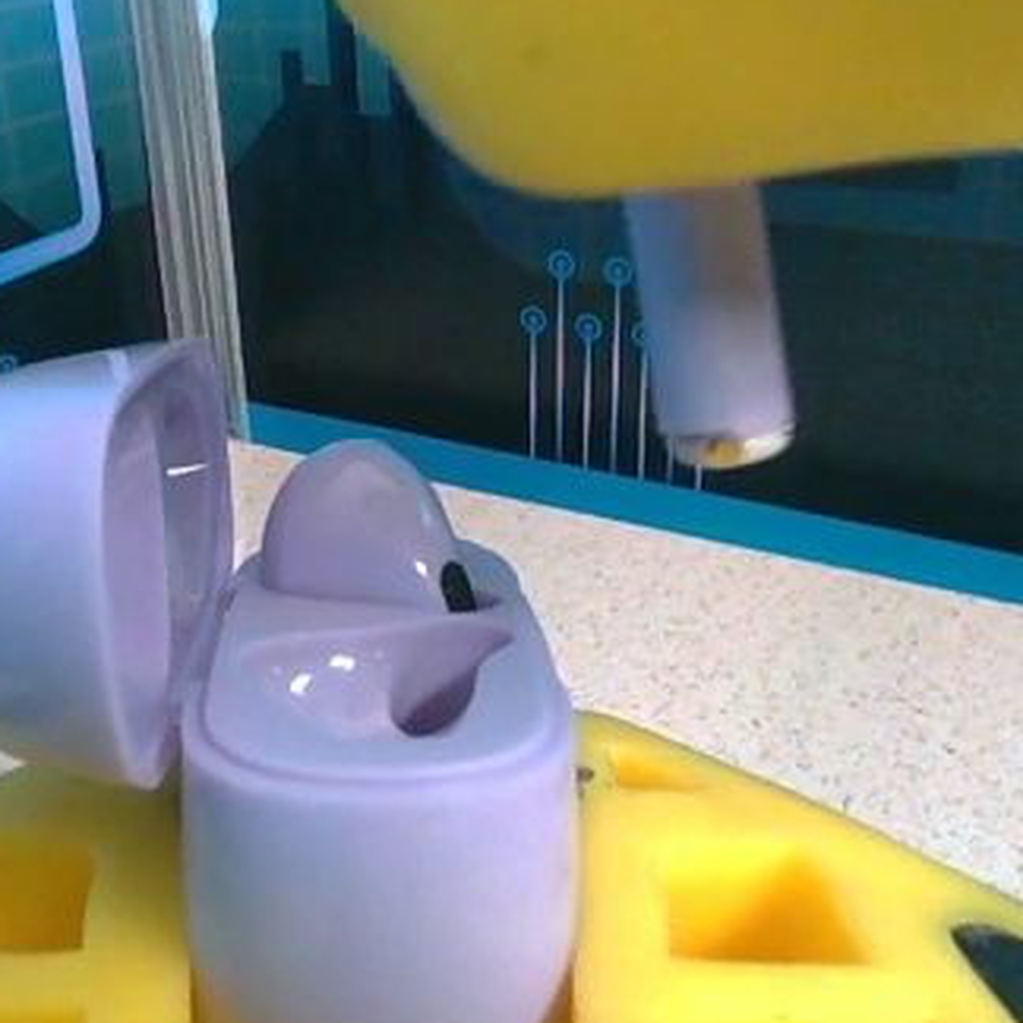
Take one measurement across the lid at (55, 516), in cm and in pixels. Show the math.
Physical size ~ 2.1 cm
Edges: (55, 361), (55, 765)
Apparent size = 765 - 361 = 404 px
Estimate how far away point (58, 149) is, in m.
0.776
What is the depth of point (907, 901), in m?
0.062
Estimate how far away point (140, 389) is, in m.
0.069
